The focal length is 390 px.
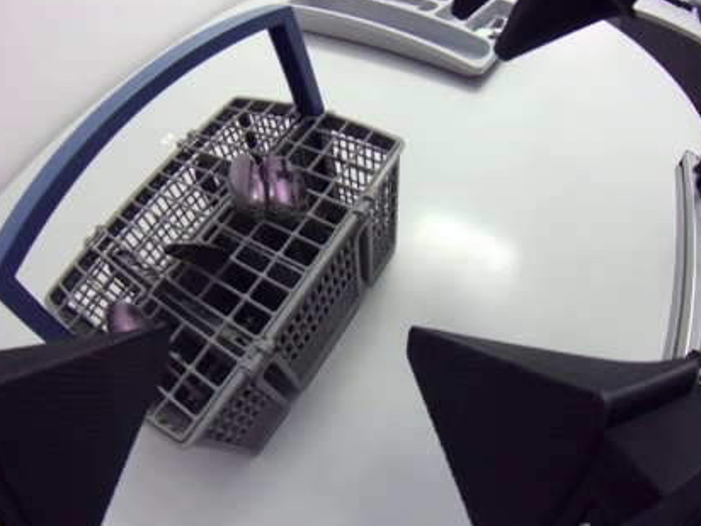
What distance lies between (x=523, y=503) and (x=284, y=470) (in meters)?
0.229

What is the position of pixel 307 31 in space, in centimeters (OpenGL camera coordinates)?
(-6.1, 39.0, -56.5)

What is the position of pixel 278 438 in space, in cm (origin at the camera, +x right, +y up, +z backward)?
(-4.9, -13.0, -26.0)

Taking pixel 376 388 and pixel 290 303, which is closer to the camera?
pixel 290 303

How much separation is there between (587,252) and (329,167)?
25.9 centimetres

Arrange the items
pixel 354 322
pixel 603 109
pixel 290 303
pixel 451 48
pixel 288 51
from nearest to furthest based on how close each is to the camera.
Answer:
pixel 290 303
pixel 288 51
pixel 354 322
pixel 603 109
pixel 451 48

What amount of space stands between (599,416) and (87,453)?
0.295 ft

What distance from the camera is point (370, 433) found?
260mm

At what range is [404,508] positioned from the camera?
23.0 centimetres

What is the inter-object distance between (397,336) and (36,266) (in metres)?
0.424

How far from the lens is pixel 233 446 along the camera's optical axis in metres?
0.204

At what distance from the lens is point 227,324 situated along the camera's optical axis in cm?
18.1

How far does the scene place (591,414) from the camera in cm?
4.6

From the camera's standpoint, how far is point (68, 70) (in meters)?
0.472

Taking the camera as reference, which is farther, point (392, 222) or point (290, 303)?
point (392, 222)

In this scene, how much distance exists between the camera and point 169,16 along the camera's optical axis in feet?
1.935

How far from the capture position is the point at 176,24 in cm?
61.6

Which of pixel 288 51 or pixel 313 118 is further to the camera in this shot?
pixel 313 118

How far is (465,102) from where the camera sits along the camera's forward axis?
1.432 ft

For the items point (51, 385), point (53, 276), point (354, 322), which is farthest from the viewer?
point (53, 276)

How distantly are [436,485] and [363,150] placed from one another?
0.768ft

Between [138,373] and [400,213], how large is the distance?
11.78 inches

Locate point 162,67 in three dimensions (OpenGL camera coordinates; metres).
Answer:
(-0.078, 0.084, -0.136)
